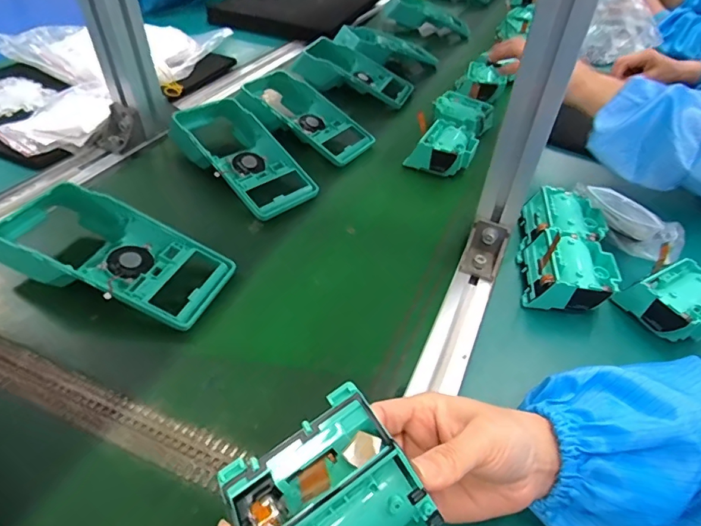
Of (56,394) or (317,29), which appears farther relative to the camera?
(317,29)

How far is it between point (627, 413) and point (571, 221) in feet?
0.760

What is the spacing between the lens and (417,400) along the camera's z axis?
0.823 feet

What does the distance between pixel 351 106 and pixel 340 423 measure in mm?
619

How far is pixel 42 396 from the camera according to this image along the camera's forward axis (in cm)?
34.0

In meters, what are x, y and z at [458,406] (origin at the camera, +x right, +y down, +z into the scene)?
(0.061, 0.081, 0.251)

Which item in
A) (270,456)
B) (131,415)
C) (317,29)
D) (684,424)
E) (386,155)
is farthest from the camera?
(317,29)

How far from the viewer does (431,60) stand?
32.64 inches

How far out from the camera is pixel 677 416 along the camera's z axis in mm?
244

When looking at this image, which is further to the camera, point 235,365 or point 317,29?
point 317,29

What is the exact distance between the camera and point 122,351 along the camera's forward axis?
0.370 metres

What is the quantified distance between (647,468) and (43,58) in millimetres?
815

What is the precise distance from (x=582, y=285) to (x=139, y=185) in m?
0.487

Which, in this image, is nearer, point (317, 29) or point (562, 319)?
point (562, 319)

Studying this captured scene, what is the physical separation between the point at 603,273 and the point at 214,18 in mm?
850

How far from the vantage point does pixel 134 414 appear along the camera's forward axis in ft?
1.089

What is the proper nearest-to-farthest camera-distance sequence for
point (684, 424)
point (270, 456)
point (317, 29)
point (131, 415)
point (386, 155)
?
point (270, 456) → point (684, 424) → point (131, 415) → point (386, 155) → point (317, 29)

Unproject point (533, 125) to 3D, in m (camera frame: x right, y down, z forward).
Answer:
(0.156, -0.116, 0.370)

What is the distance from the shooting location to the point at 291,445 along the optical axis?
20.9 cm

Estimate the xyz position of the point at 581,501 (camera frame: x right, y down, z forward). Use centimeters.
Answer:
(13.1, 13.6, 24.6)

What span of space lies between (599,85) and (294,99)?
405 mm

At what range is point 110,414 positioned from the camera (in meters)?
0.331

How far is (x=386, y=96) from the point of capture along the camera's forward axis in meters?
0.691
